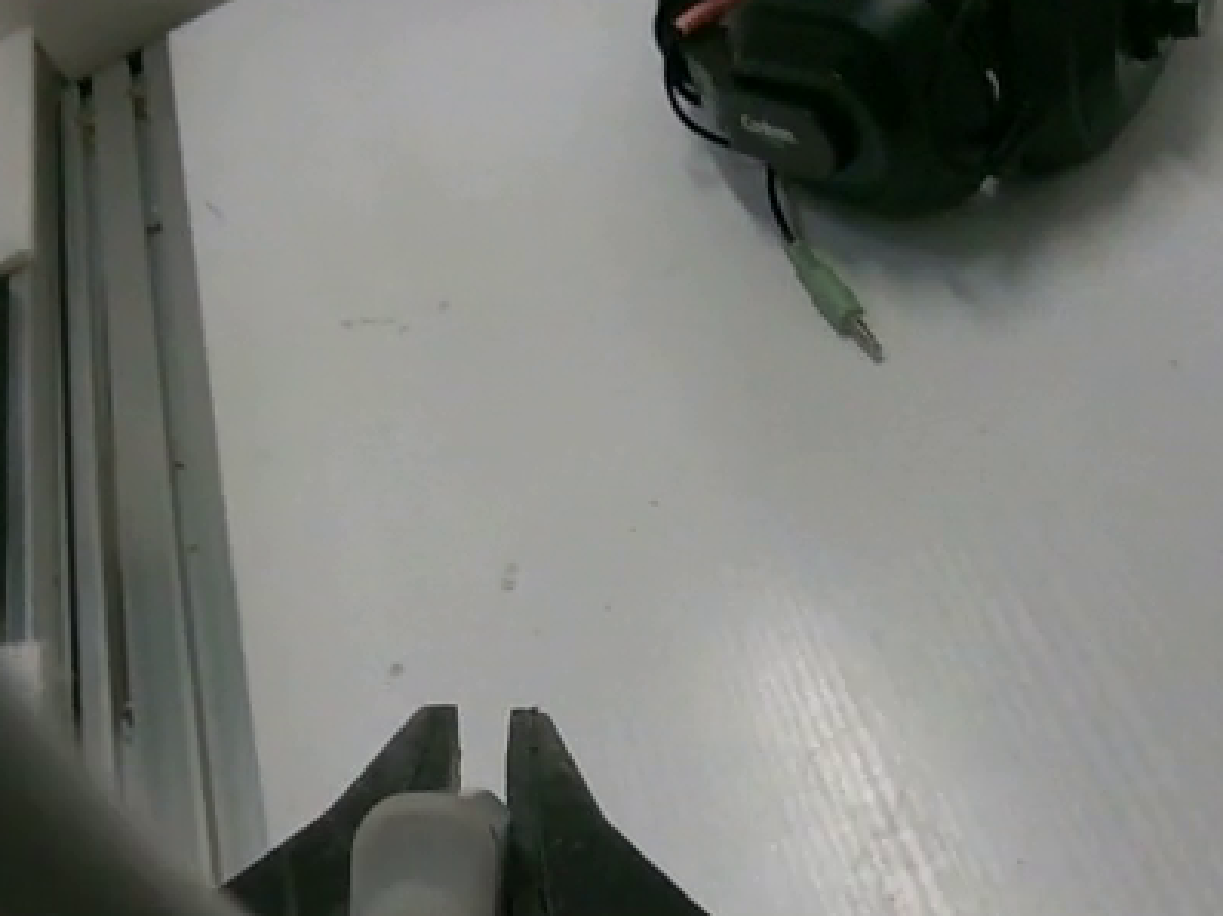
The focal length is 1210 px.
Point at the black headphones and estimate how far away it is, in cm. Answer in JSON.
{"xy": [892, 72], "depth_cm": 30.4}
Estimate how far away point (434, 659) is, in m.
0.332
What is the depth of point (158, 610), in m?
0.386
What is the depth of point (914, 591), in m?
0.294
